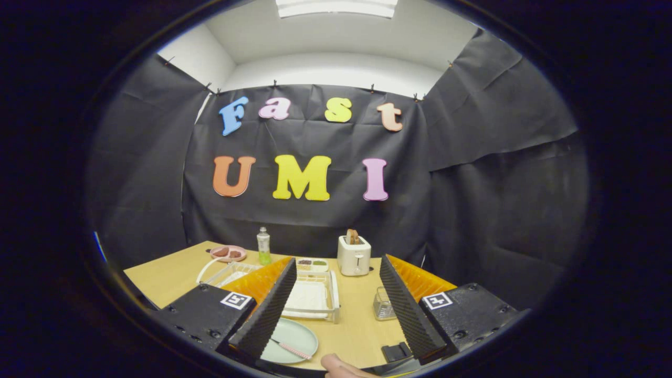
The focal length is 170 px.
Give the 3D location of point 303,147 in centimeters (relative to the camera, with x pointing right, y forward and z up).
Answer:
(-23.5, 100.2, 32.4)

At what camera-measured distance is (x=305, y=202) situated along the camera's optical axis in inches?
39.17

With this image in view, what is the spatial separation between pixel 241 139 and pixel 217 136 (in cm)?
23.4

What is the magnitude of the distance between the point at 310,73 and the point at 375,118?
728 millimetres

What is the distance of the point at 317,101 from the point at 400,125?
62.6 centimetres

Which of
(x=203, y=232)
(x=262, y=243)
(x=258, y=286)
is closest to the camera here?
(x=258, y=286)

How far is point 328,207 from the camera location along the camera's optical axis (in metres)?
1.007

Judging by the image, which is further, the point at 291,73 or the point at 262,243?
the point at 291,73

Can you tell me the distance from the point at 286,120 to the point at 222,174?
59.2cm

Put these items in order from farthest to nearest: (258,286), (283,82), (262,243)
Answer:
(283,82)
(262,243)
(258,286)

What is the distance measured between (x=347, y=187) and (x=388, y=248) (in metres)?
0.537

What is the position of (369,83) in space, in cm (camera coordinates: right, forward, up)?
(23.5, 108.0, 102.2)

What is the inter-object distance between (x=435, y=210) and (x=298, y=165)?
939mm

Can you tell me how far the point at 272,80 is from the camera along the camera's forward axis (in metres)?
1.002

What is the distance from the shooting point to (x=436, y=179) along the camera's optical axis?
3.266ft

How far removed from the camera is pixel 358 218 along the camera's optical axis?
102.6cm

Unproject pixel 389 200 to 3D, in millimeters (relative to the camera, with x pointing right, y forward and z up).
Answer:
(314, 1059, -57)

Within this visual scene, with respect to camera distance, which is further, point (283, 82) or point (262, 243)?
point (283, 82)

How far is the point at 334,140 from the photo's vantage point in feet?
3.382

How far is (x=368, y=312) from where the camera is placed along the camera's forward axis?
0.381 m

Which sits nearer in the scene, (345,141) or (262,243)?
(262,243)

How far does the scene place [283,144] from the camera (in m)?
0.986

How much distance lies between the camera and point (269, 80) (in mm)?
999
